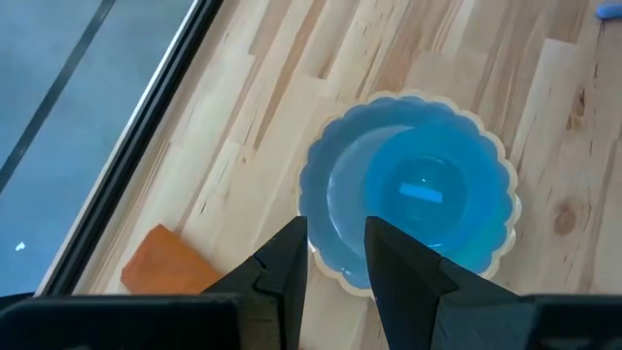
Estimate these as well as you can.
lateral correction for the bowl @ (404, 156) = Right.
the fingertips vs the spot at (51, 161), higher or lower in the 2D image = Lower.
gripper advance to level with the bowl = 23.9 cm.
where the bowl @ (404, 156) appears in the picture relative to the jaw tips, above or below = Above.
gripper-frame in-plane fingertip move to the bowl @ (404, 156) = Right 9.0 cm and down 4.0 cm.
